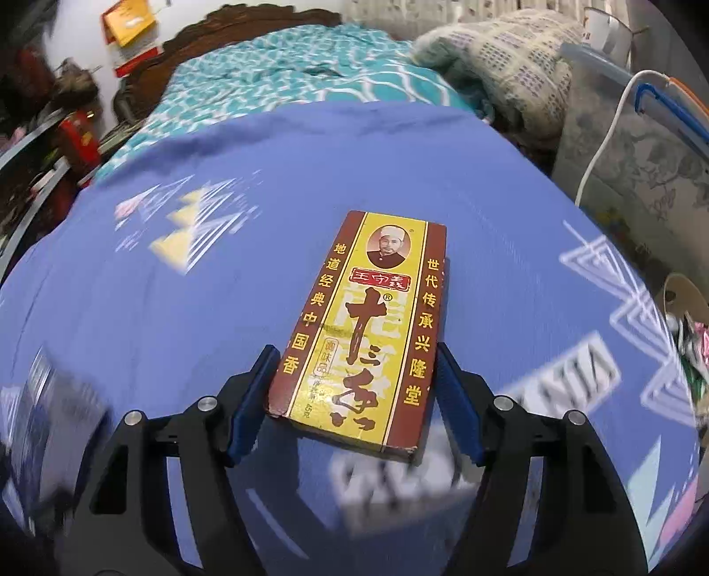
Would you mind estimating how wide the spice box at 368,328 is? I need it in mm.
Approx. 57 millimeters
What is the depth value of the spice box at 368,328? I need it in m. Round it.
Approx. 0.11 meters
